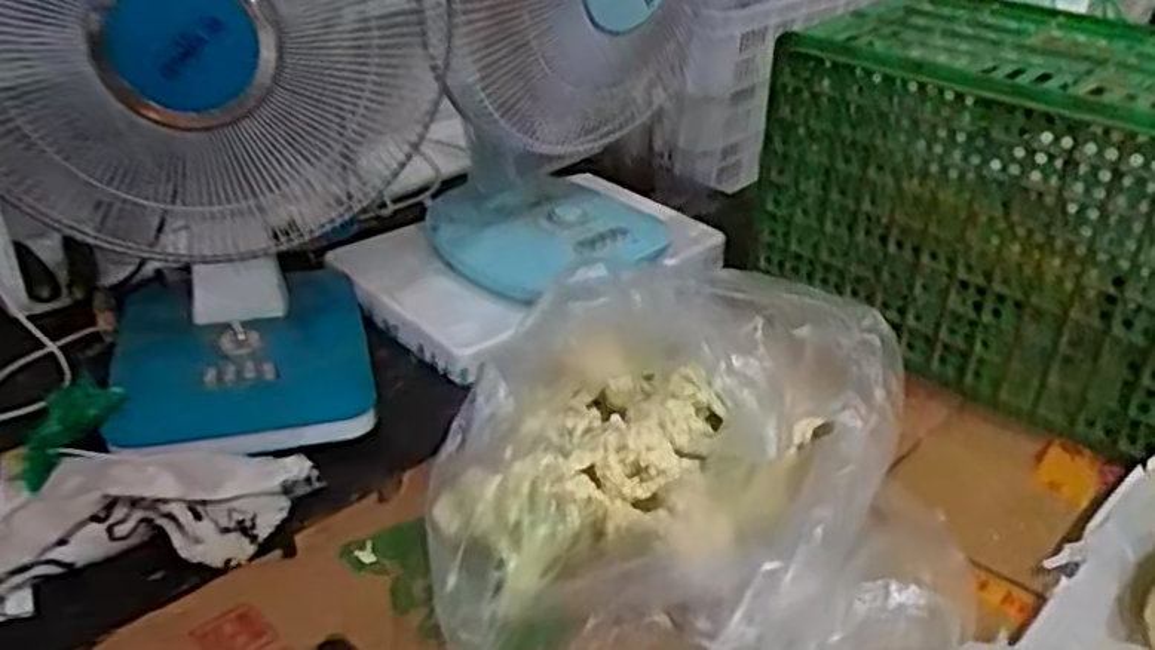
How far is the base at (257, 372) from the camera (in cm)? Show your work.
Endpoints: (108, 378), (369, 354)
Real size ≈ 27.7 cm
Size in pixels = √((369 - 108)² + (378 - 354)²) = 262 px
Focal length ≈ 940 px
Depth = focal length · real size / size in pixels = 940 · 27.7 / 262 = 99.4 cm
